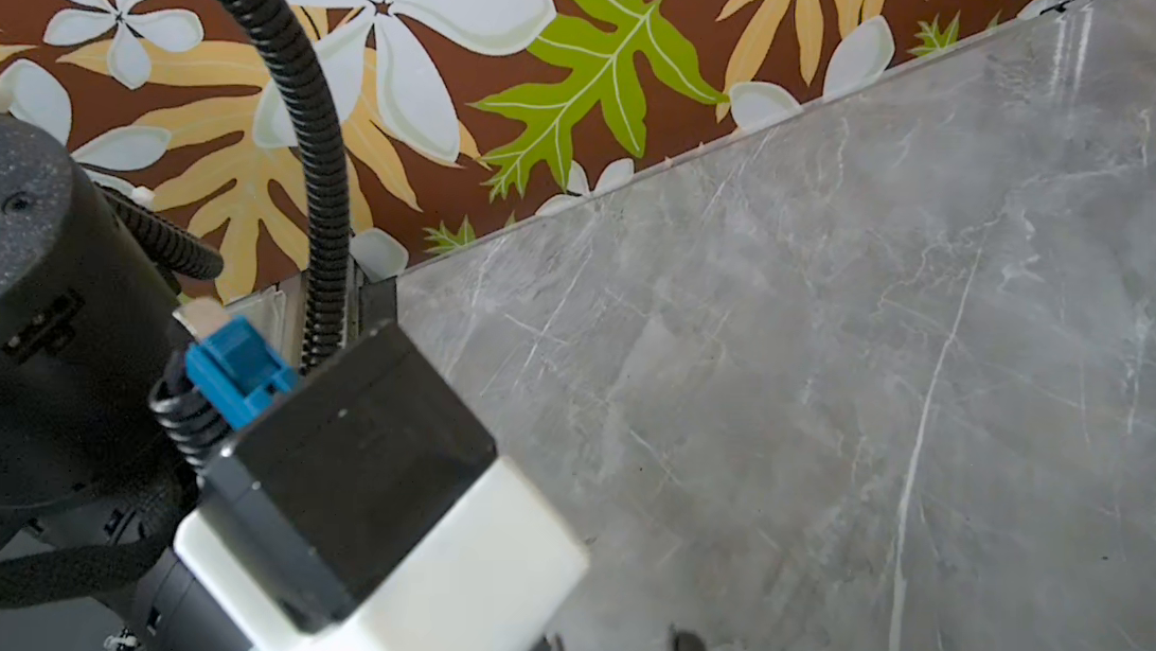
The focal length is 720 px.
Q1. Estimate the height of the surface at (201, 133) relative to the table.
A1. approximately 15.0 cm

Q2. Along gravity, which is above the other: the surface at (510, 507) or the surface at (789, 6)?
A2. the surface at (510, 507)

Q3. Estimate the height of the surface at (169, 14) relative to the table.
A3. approximately 23.4 cm

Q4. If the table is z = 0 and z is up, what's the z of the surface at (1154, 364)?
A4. approximately 0.0 cm

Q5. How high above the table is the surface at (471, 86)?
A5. approximately 10.1 cm

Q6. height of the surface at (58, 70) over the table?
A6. approximately 22.8 cm

